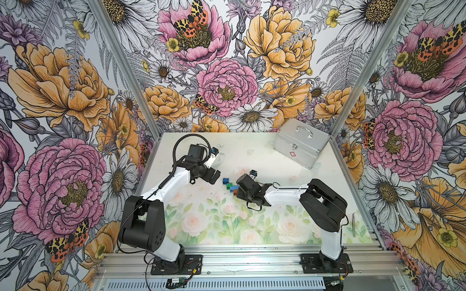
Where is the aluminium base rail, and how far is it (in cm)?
(218, 260), 116.0 cm
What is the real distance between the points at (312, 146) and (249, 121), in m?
0.43
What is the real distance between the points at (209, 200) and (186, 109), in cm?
56.2
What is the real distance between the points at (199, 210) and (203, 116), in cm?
57.6
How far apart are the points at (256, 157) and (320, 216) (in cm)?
64.7
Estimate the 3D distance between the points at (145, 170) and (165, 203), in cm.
72.0
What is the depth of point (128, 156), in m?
0.95
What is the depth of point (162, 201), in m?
0.48
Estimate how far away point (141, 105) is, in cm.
106.4
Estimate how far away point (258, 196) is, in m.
0.70
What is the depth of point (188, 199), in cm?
94.4
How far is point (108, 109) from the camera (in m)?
0.80
